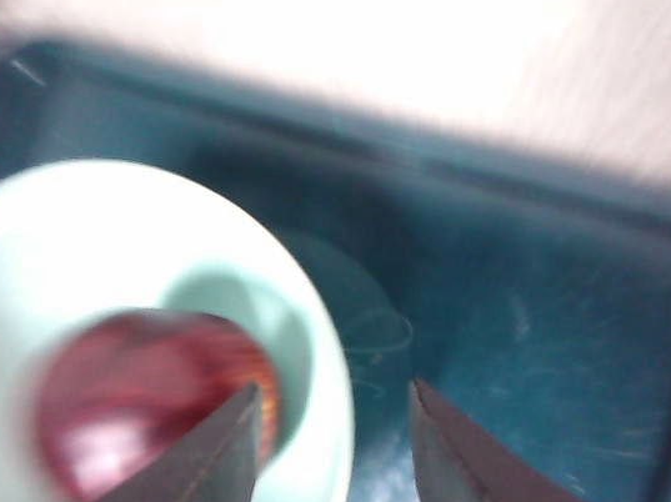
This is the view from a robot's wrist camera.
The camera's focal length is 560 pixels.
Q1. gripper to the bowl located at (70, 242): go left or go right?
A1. left

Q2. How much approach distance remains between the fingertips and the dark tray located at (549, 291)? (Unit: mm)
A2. 46mm

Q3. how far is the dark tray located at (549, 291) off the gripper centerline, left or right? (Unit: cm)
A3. right 6.2cm

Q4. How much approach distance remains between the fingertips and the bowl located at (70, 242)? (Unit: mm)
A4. 41mm

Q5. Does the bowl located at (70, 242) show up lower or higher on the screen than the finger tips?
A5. higher

